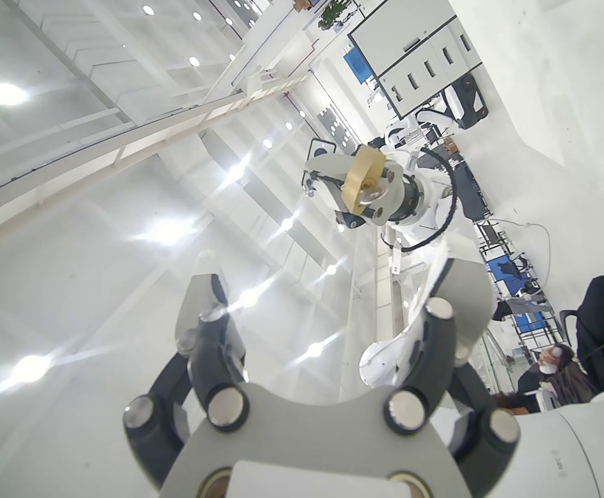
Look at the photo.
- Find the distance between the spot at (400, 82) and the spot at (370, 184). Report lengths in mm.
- 2279 mm
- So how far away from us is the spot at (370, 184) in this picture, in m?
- 0.248 m
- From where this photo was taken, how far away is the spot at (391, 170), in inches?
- 10.6 in
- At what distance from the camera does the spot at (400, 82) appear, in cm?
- 194.2 cm
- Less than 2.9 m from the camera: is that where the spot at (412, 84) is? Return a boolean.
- true
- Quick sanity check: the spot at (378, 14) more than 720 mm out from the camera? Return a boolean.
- true
